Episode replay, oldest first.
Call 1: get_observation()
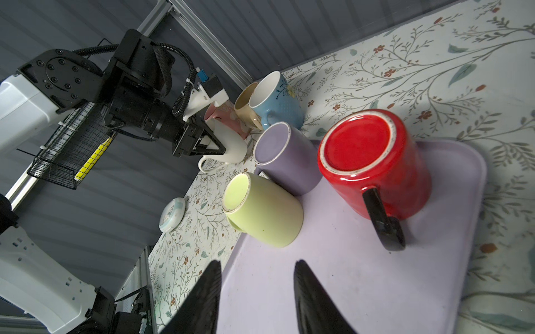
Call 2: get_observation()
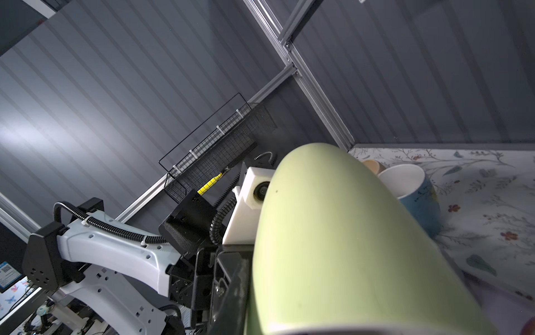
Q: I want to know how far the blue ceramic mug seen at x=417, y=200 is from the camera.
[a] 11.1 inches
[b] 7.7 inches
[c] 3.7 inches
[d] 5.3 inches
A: a
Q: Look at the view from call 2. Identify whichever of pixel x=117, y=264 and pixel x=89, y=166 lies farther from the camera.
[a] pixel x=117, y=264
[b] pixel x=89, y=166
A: b
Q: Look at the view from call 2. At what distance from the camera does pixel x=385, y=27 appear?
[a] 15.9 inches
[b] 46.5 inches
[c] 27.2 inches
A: a
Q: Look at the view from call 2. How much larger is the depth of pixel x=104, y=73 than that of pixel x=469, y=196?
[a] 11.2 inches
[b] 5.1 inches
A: a
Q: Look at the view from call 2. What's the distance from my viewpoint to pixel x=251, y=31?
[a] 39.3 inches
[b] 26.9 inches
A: b
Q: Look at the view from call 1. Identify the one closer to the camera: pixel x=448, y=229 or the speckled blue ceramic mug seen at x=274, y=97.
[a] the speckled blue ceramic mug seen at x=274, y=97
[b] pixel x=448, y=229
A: b
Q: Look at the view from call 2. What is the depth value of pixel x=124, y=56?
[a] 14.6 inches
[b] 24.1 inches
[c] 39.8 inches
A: b
